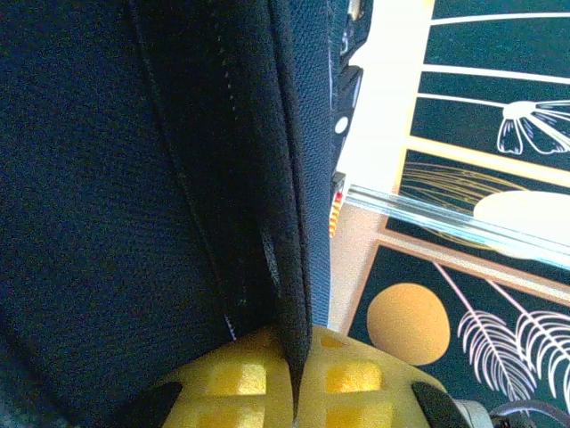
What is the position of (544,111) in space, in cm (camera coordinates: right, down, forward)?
(34.4, -13.8, 45.9)

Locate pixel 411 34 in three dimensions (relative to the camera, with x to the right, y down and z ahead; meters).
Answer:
(0.159, -0.226, 0.434)

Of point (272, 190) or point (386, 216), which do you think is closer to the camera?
point (272, 190)

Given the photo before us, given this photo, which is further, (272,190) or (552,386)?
(552,386)

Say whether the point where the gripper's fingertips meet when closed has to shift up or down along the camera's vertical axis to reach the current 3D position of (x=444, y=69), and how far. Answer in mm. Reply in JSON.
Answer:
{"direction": "up", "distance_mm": 228}

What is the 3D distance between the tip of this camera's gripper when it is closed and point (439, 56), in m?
0.47

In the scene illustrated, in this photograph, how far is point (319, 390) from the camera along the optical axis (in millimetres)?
62

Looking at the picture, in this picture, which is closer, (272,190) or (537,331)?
(272,190)

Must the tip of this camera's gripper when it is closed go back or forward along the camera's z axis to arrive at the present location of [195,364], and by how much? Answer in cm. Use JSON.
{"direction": "back", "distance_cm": 2.4}

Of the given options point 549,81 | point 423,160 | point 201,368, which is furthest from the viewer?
point 423,160

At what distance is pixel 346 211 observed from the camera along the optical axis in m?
0.90

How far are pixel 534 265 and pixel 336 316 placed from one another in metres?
0.45

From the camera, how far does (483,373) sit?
72.3 centimetres

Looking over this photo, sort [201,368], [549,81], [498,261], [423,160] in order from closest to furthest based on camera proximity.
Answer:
[201,368]
[549,81]
[423,160]
[498,261]

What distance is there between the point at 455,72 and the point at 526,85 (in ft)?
0.28

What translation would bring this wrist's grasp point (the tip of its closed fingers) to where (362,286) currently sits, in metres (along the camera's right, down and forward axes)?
(0.185, 0.131, 0.731)

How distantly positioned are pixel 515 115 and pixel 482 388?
1.801ft

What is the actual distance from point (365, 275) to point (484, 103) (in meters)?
0.46

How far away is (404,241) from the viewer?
33.31 inches

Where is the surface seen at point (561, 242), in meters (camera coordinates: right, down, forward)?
(0.591, 0.055, 0.740)

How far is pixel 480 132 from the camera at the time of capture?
1.782 feet

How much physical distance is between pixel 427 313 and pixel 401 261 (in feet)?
0.42

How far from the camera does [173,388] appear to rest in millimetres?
62

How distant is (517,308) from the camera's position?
0.75 metres

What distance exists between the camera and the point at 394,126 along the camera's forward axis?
615 mm

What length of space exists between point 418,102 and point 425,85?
40 millimetres

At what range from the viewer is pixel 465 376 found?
28.63 inches
